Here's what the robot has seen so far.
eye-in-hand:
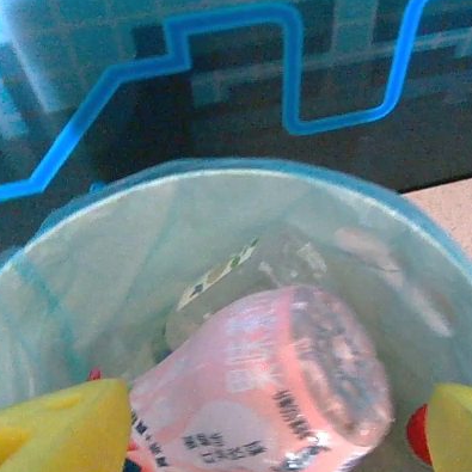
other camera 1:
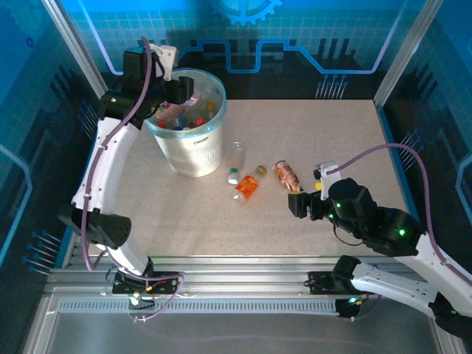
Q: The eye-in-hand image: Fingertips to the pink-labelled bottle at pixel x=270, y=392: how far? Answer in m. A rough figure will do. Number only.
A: 0.04
